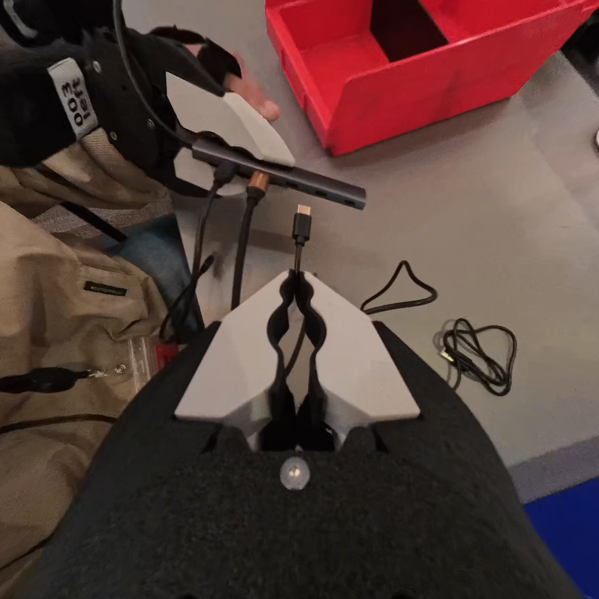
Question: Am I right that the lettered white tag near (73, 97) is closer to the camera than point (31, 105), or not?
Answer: no

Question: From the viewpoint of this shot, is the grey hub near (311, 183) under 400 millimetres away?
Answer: yes

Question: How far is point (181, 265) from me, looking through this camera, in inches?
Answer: approx. 14.0 inches

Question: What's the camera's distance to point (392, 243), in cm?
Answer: approx. 29.5 centimetres

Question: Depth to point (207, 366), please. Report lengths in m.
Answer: approx. 0.077 metres

